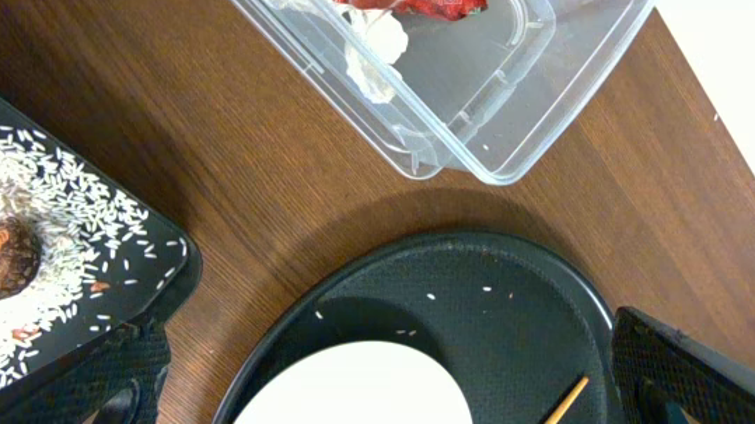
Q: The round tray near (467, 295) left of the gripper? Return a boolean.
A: false
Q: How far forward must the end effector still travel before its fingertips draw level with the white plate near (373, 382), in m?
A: approximately 0.154 metres
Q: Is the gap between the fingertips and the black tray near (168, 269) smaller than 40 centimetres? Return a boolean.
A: true
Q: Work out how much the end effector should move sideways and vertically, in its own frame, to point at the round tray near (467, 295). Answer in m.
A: right 0.058 metres; down 0.171 metres
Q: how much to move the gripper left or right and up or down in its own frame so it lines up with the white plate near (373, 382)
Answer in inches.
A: left 0.5 inches; down 8.1 inches
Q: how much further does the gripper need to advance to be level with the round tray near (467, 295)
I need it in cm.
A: approximately 20.8 centimetres
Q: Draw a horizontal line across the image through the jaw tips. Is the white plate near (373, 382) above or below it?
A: below
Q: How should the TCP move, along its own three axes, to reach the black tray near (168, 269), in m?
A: left 0.136 metres; down 0.102 metres; forward 0.151 metres
